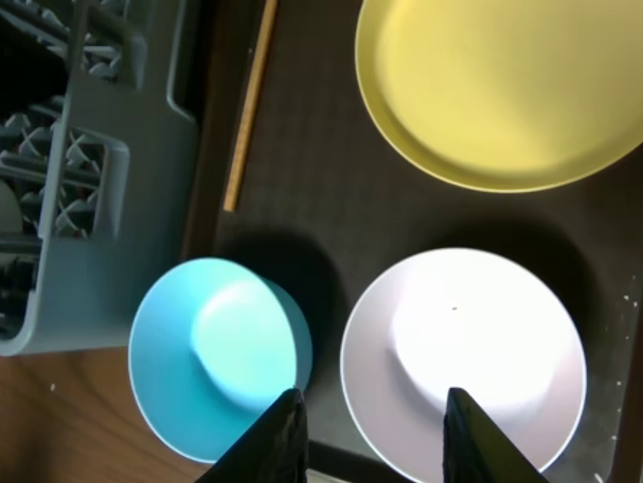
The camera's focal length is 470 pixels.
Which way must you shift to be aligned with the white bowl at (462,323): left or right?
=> right
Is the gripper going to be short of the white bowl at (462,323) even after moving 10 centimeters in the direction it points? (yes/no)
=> Yes.
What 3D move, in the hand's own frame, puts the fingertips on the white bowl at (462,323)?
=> Right: 5.3 centimeters, then down: 7.7 centimeters, then forward: 16.0 centimeters.
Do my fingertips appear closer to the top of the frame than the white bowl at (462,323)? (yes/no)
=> No.
